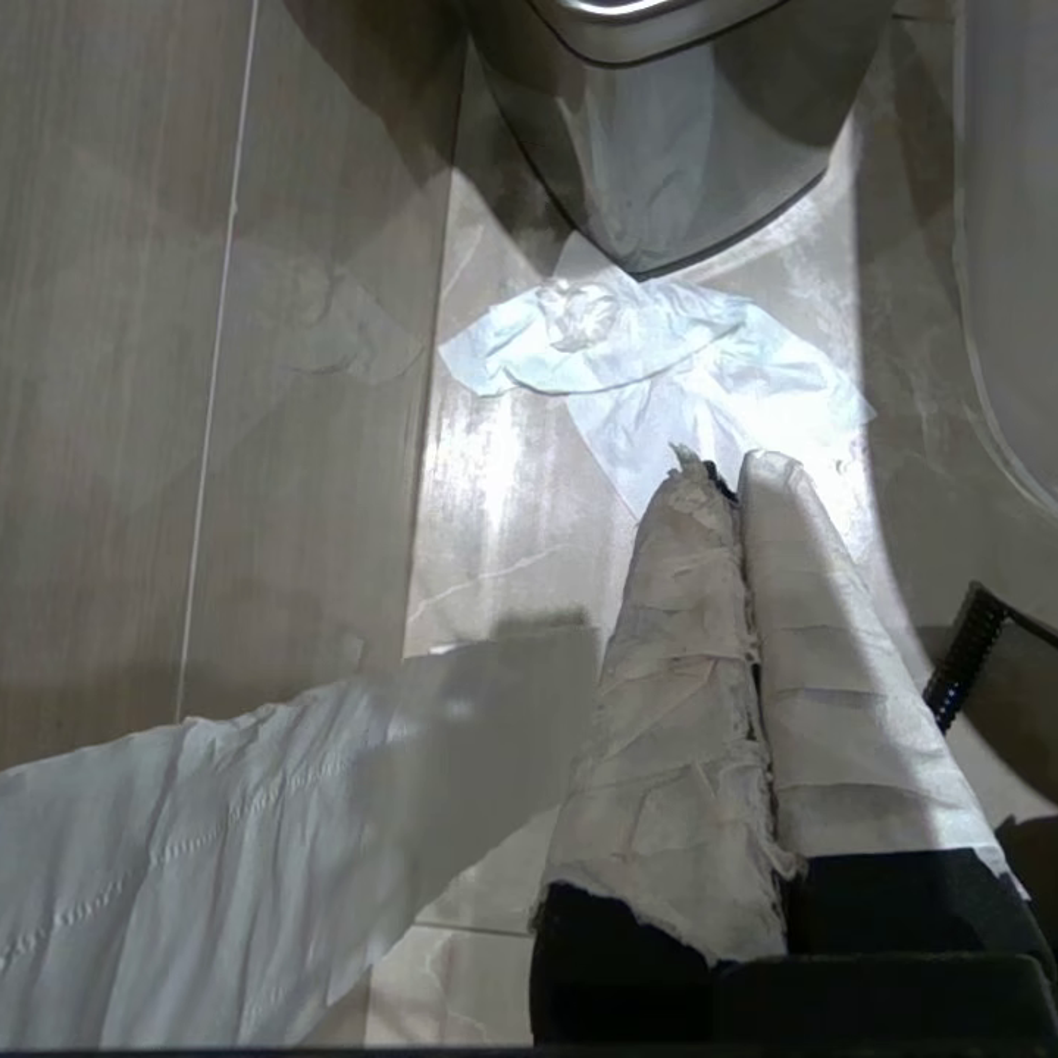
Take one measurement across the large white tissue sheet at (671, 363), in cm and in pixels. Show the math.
Real size ≈ 13.6 cm
Edges: (598, 461), (724, 293)
Size in the image = √((724 - 598)² + (461 - 293)²) = 210 px
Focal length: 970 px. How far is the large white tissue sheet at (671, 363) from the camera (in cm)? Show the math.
Depth = focal length · real size / size in the image = 970 · 13.6 / 210 = 62.8 cm
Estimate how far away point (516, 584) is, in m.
0.62
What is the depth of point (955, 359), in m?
0.64
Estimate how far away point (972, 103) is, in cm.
62.5
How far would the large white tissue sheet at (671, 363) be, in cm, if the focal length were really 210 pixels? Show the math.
Depth = focal length · real size / size in the image = 210 · 13.6 / 210 = 13.6 cm
